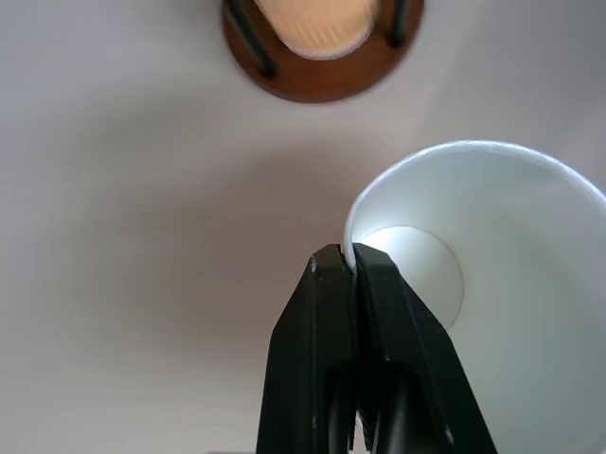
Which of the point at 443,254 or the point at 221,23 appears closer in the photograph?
the point at 443,254

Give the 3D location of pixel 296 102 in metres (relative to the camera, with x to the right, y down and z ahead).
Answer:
(-0.004, -0.068, 0.200)

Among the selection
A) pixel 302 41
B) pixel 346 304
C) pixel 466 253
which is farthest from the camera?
pixel 302 41

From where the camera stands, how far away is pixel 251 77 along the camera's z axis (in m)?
0.200

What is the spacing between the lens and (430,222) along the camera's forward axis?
134mm

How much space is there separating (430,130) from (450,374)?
0.153 metres

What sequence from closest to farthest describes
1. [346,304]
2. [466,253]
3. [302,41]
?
1. [346,304]
2. [466,253]
3. [302,41]

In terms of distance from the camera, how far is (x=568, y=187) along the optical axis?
0.249ft

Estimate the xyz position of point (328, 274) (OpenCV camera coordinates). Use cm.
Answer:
(0.5, 0.9, 7.4)

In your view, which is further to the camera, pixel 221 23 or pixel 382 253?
pixel 221 23

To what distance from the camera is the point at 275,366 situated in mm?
61

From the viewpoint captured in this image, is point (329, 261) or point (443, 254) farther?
point (443, 254)

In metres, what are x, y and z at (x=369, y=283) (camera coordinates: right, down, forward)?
(0.013, 0.011, 0.072)

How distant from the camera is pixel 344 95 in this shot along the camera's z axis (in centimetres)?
19.2

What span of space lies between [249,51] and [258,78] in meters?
0.015

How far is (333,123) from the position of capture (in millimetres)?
197

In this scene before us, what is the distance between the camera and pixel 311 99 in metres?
0.195

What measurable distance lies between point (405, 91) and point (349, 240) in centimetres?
13.5

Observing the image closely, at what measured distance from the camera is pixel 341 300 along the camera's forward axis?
0.068 metres

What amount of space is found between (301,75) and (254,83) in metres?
0.027

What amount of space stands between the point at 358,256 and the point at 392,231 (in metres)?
0.066

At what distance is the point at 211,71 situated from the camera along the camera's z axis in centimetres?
20.7
